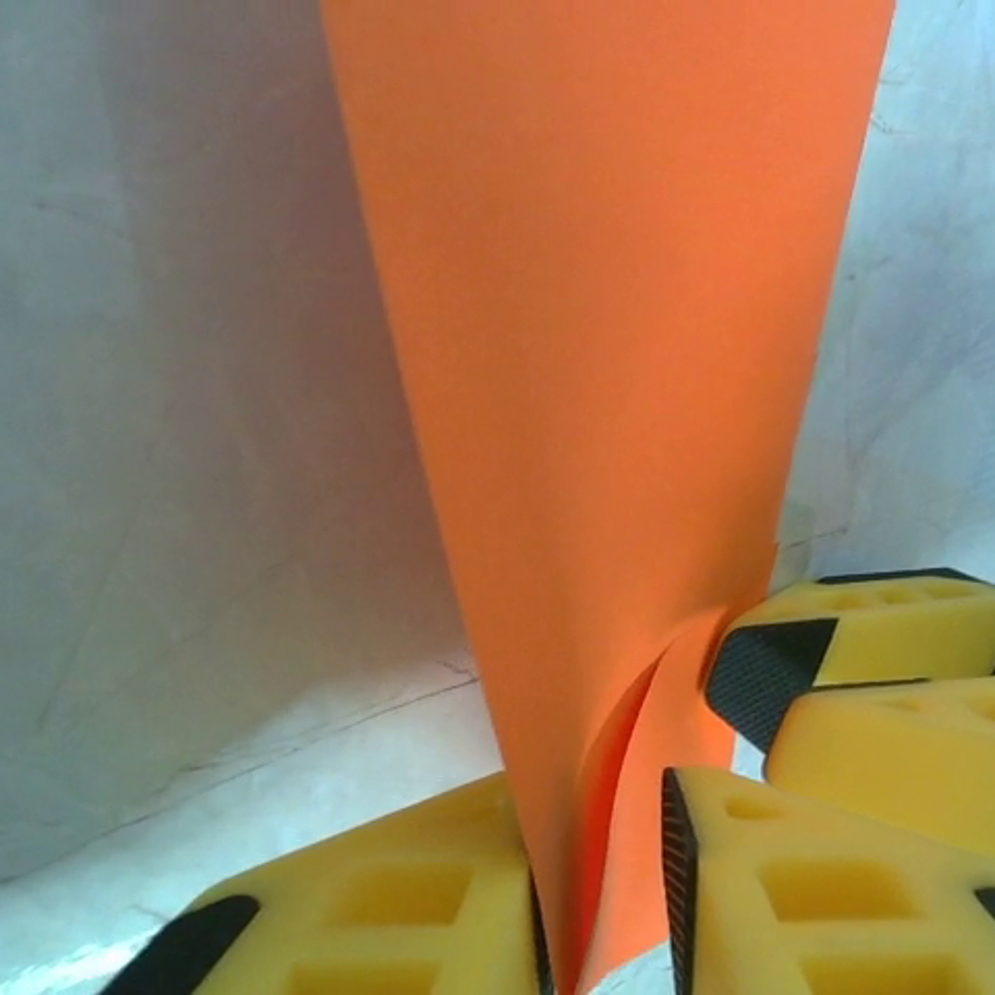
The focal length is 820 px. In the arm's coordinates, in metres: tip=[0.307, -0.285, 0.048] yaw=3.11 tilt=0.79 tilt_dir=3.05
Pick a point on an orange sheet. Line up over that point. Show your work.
Orange sheet: at (606, 187)
Going straight down, the gripper lands at: (459, 687)
Gap right in the image ≈ 0.020 m
Gap up in the image ≈ 0.063 m
Image right, in the arm's axes = (cos(yaw), sin(yaw)) = (cos(3.11), sin(3.11)) = (-1.000, 0.032)
Image up, in the arm's axes = (-sin(yaw), cos(yaw)) = (-0.032, -1.000)
Move = gap right × image right + gap up × image up = 0.020 × (-1.000, 0.032) + 0.063 × (-0.032, -1.000) = (-0.022, -0.062) m
Target = tip + move = (0.307, -0.285) + (-0.022, -0.062) = (0.285, -0.347) m
Distance to move = √((-0.022)² + (-0.062)²) = 0.066 m
Lined up before moving (within 0.02 m)? 0.066 ≥ 0.02, so no
